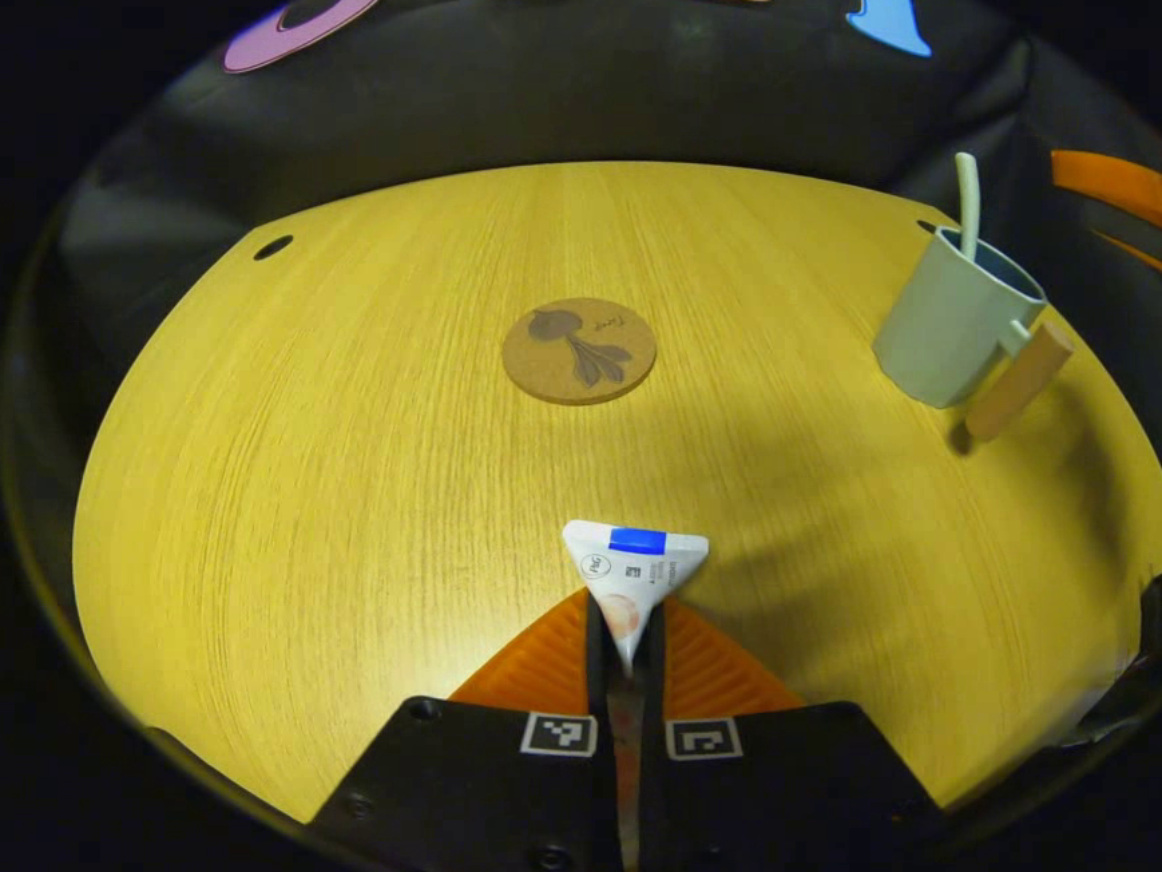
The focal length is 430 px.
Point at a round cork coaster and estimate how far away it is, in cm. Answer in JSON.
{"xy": [578, 345], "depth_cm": 22.1}
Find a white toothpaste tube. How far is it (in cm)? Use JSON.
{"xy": [638, 562], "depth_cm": 13.1}
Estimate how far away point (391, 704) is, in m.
0.110
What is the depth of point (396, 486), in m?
0.169
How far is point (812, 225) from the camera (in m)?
0.362
